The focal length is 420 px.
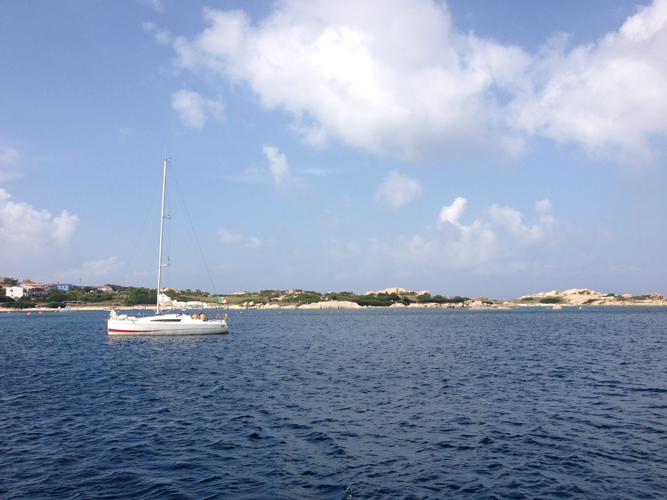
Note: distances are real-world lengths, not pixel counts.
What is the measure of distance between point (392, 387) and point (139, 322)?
1621 inches

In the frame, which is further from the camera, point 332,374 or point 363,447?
point 332,374

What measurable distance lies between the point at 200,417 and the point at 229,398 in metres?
3.69

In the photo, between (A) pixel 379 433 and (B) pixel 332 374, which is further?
(B) pixel 332 374

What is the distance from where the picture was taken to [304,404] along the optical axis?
2027cm

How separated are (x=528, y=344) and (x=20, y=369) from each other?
4755cm

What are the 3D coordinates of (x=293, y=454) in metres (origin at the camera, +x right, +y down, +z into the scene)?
(-1.35, 6.86, 13.91)

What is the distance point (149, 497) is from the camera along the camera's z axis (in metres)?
11.0

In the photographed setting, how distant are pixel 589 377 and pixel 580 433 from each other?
12870mm

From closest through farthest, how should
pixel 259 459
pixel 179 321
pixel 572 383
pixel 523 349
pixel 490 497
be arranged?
1. pixel 490 497
2. pixel 259 459
3. pixel 572 383
4. pixel 523 349
5. pixel 179 321

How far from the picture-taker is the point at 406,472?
12.3 metres

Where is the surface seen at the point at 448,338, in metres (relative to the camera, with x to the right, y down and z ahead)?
(14.89, 11.40, 53.72)

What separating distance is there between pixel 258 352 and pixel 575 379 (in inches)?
1060

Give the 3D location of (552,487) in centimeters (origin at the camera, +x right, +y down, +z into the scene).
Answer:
(603, 653, 1141)

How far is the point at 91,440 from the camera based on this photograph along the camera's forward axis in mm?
15484

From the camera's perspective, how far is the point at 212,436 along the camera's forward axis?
15914 mm

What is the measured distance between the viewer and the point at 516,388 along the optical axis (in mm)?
23625

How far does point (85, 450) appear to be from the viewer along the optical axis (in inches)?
569

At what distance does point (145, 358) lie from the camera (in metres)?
36.7

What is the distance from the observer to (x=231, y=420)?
17.8 metres

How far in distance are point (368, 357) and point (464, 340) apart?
62.7ft

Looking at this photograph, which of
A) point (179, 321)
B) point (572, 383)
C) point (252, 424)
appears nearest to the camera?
point (252, 424)

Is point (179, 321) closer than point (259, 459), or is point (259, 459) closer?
point (259, 459)
